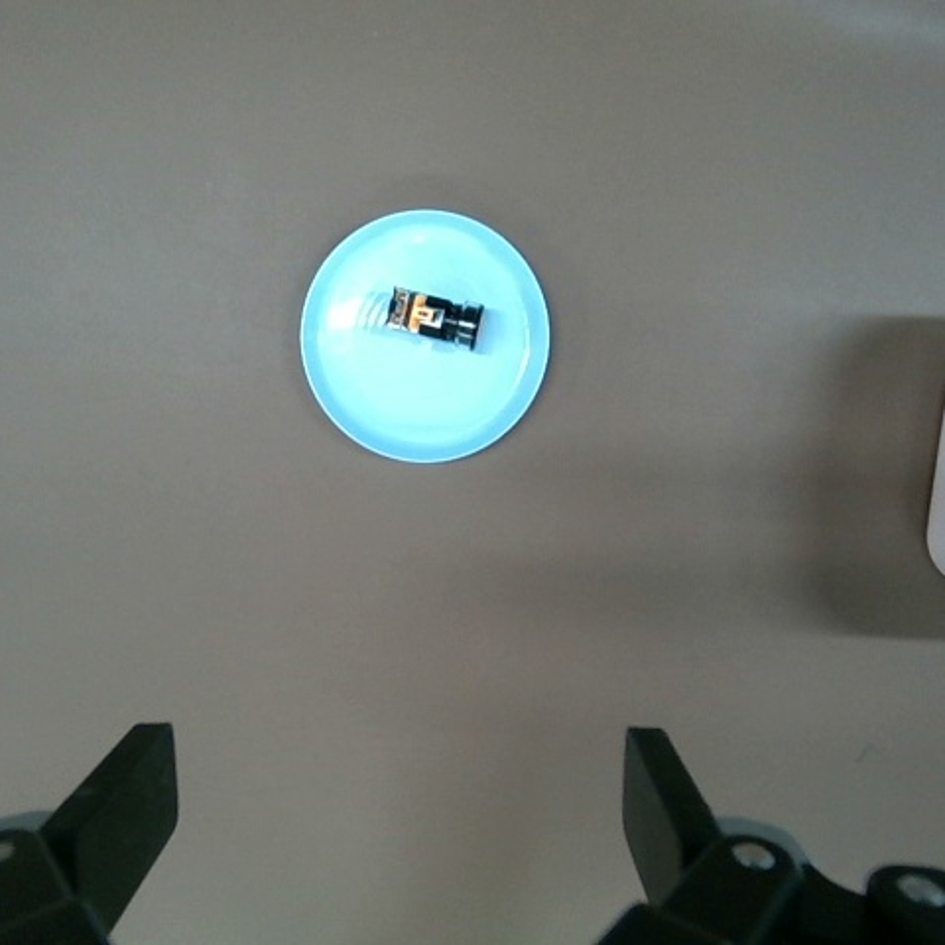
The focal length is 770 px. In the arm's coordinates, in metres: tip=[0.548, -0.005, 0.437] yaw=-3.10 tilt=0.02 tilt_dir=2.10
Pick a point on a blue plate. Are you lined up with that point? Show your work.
Blue plate: pixel (416, 398)
Where the gripper would land: (429, 499)
Offset right in the image ≈ -0.008 m
Offset up in the image ≈ 0.079 m
Image right, in the arm's axes = (cos(yaw), sin(yaw)) = (cos(-3.10), sin(-3.10)) = (-0.999, -0.042)
Image up, in the arm's axes = (-sin(yaw), cos(yaw)) = (0.042, -0.999)
Move = offset right · image right + offset up · image up = -0.008 · (-0.999, -0.042) + 0.079 · (0.042, -0.999) = (0.011, -0.079) m
New position = tip + move = (0.548, -0.005) + (0.011, -0.079) = (0.559, -0.084) m
Distance to move = √(0.011² + (-0.079)²) = 0.080 m
Lined up (within 0.02 m)? 0.080 ≥ 0.02, so no
